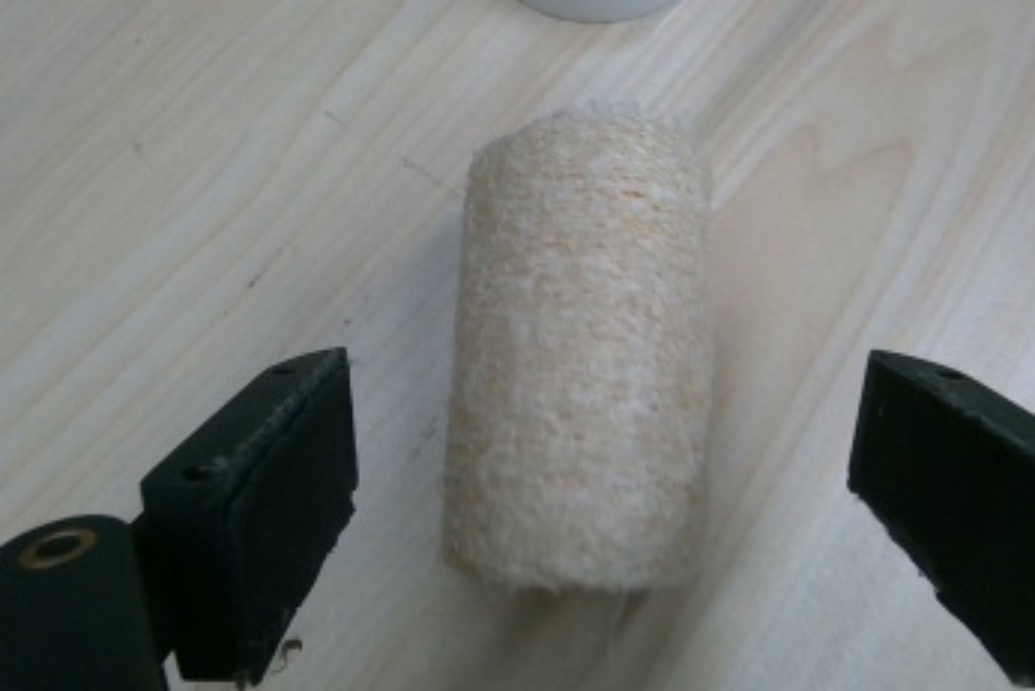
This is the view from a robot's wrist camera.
Q1. For a two-finger grasp, how wide is the pale beige loofah roll at (581, 351)? Answer in inches.
A1. 1.8

Q2. Figure out the length of the pale beige loofah roll at (581, 351). Answer in inches.
A2. 3.1

Q3. What's the z-distance of the pale beige loofah roll at (581, 351) from the camera? Answer in inches.
A3. 4.0

